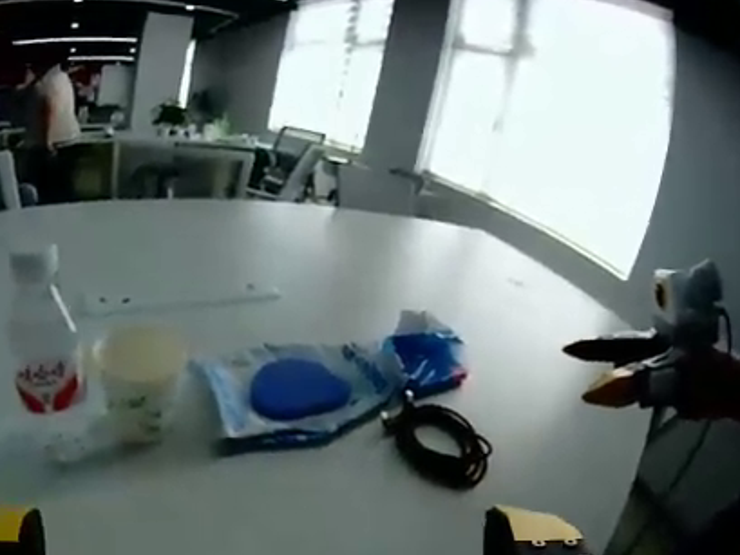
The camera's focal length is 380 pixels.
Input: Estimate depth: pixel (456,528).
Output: Pixel (456,528) sits about 27.5 cm away.
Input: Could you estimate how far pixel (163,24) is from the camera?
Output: Depth: 416.9 cm.
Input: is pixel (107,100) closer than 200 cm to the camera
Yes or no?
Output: No
